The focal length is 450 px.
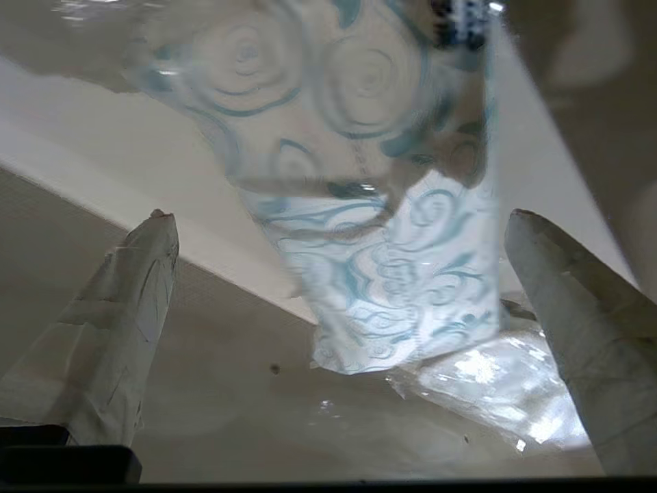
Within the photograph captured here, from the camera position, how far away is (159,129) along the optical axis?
190 millimetres

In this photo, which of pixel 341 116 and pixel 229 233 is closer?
pixel 341 116

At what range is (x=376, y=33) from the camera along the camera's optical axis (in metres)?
0.107

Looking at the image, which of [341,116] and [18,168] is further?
[18,168]

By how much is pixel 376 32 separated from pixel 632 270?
30.8 cm

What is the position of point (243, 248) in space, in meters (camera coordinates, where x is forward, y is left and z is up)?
(0.248, 0.048, -0.001)

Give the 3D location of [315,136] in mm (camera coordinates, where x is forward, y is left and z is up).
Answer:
(121, 4, 29)

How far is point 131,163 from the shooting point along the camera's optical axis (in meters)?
0.201

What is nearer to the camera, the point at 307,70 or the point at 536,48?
the point at 307,70

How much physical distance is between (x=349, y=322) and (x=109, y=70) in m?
0.139

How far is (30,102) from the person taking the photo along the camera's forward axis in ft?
0.572

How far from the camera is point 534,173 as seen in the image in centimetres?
24.0

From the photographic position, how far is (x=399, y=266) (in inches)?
6.24

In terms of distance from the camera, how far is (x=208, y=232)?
9.35 inches

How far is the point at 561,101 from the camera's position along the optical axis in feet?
0.673

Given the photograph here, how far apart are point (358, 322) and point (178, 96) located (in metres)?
0.110

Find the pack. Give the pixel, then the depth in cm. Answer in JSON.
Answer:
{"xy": [398, 288], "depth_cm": 16.7}

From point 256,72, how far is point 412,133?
0.044 meters
